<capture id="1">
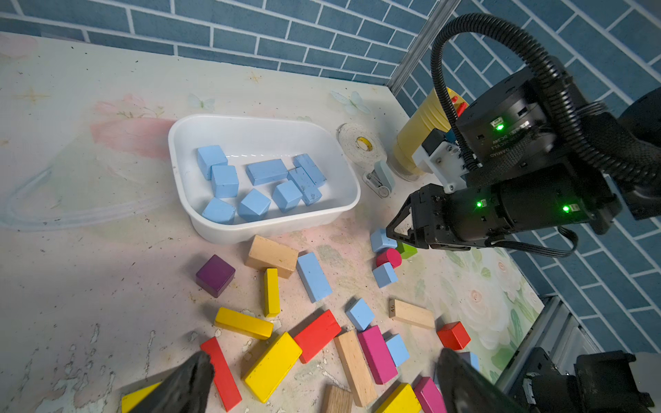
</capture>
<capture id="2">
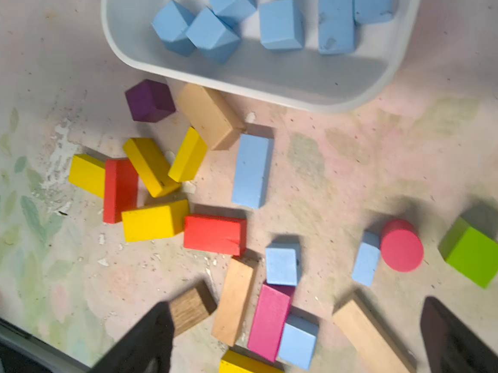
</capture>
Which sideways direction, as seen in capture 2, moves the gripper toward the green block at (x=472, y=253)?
right
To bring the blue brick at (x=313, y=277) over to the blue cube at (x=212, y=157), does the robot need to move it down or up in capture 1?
up
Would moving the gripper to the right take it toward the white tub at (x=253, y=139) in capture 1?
no
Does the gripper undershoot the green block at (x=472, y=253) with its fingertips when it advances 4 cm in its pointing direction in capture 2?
yes
